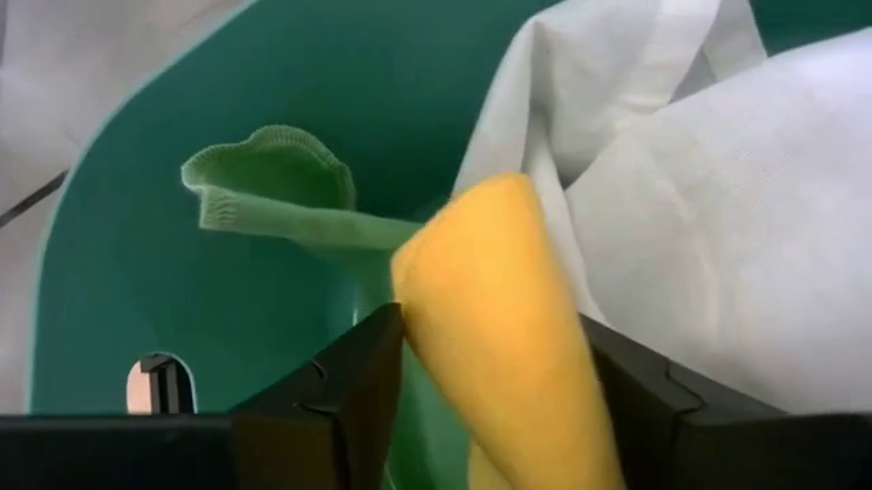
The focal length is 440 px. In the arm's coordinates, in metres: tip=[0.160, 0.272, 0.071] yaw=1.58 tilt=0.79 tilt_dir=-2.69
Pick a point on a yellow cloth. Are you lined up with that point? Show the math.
Yellow cloth: pixel (511, 340)
Spot straight below the gripper: (479, 326)
Offset right in the picture ≈ 0.016 m
Offset up in the picture ≈ -0.008 m
Picture right, in the arm's axes = (cos(yaw), sin(yaw)) = (cos(1.58), sin(1.58)) = (-0.009, 1.000)
Picture up, in the arm's axes = (-sin(yaw), cos(yaw)) = (-1.000, -0.009)
Move = offset right × picture right + offset up × picture up = 0.016 × (-0.009, 1.000) + (-0.008) × (-1.000, -0.009) = (0.008, 0.016) m
Target = tip + move = (0.160, 0.272) + (0.008, 0.016) = (0.168, 0.288) m
Distance to move = √(0.008² + 0.016²) = 0.018 m
Lined up (within 0.02 m)? 0.018 < 0.02, so yes
